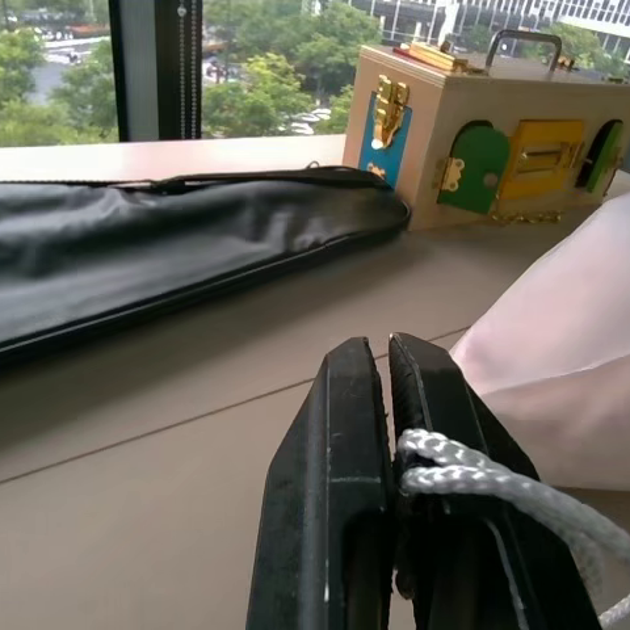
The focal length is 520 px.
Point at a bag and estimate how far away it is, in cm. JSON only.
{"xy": [608, 360], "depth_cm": 17.8}
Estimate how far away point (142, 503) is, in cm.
18.5
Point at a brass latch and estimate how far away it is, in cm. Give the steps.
Location: (391, 97)
Edges: (385, 147), (394, 82)
Size in the image = sqrt((394 - 385)^2 + (147 - 82)^2) = 66 px
Real size ≈ 5.4 cm
Depth = focal length * real size / size in the image = 520 * 5.4 / 66 = 42.5 cm
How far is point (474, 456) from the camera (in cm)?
6.3
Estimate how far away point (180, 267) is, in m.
0.295
